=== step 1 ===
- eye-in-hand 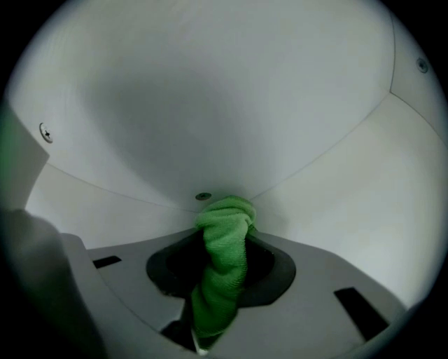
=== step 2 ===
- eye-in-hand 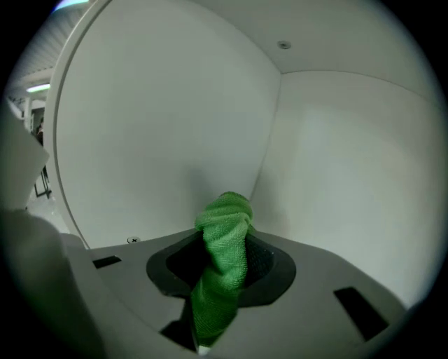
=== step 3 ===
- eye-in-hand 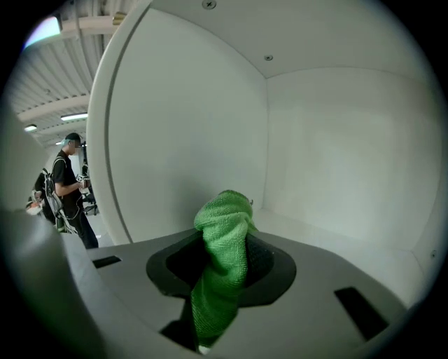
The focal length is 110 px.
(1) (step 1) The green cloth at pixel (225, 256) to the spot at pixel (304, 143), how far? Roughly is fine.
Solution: 121 millimeters
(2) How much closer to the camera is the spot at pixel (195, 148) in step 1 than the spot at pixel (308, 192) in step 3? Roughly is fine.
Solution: 106 millimeters
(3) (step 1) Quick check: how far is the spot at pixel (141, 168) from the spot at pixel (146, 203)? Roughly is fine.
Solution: 47 millimeters
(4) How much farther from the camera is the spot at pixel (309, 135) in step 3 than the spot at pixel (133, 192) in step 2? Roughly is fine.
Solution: 69 millimeters
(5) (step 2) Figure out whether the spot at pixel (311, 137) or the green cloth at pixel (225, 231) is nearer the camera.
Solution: the green cloth at pixel (225, 231)
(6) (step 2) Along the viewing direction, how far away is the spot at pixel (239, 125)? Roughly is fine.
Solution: 136 millimeters
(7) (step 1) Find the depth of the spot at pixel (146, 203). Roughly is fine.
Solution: 92 millimeters
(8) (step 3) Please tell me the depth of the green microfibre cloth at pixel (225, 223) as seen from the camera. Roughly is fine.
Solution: 80 millimeters
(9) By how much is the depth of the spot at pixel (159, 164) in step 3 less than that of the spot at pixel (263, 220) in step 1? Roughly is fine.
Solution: 30 millimeters
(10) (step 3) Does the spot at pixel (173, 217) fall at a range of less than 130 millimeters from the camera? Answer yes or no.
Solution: yes
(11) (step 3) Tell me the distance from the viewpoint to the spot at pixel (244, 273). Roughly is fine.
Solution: 71 millimeters
